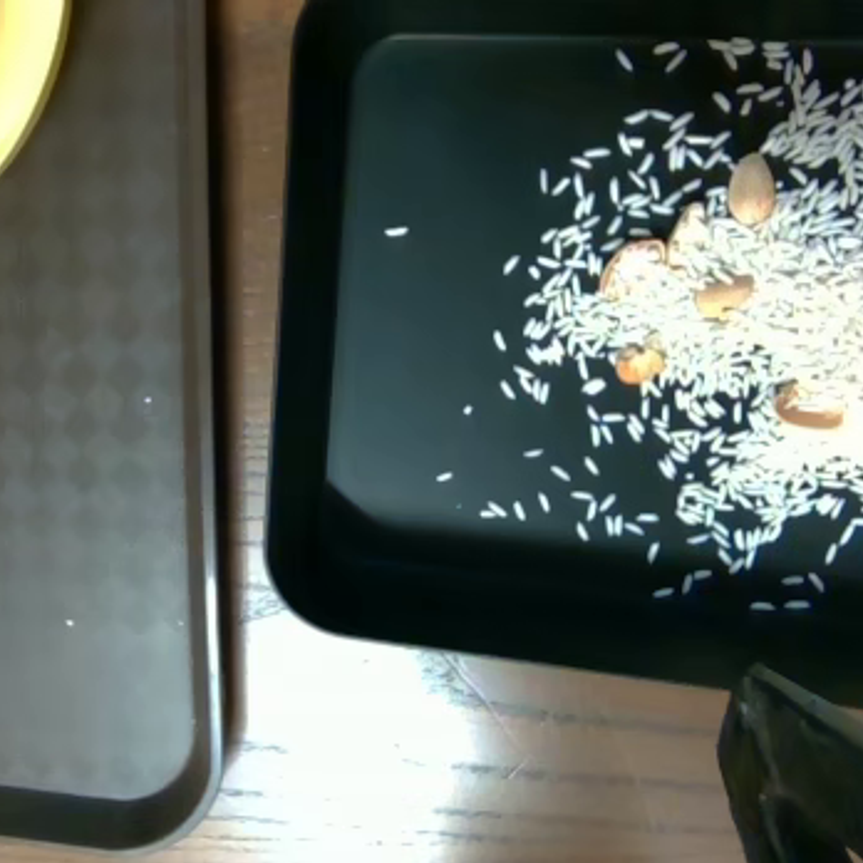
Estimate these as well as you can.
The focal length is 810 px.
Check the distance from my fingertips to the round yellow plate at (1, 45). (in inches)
The round yellow plate at (1, 45) is 9.3 in away.

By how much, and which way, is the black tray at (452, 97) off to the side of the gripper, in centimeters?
Should be 4.0 cm to the right.

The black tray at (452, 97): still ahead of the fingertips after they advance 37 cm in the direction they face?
No

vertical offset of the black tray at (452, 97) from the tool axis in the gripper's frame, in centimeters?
The gripper's vertical error to the black tray at (452, 97), expressed in its own frame, is 6.5 cm up.

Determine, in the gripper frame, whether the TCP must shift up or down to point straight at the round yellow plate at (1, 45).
To aim directly at the round yellow plate at (1, 45), the end effector must shift, in its own frame, up.

